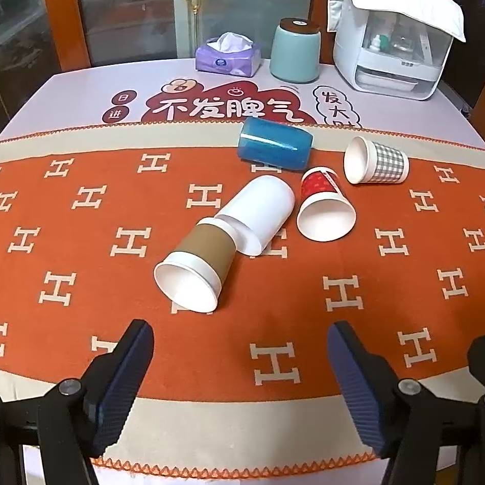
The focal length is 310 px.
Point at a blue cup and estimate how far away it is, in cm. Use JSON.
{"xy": [276, 144], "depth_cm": 44.4}
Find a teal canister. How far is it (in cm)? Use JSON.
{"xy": [296, 43], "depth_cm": 57.9}
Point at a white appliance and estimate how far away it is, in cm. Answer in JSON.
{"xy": [395, 27], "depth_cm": 53.2}
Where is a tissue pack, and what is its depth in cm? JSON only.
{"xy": [231, 54], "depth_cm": 63.8}
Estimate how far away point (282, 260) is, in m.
0.390
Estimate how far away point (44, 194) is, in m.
0.439
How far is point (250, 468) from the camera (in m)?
0.249
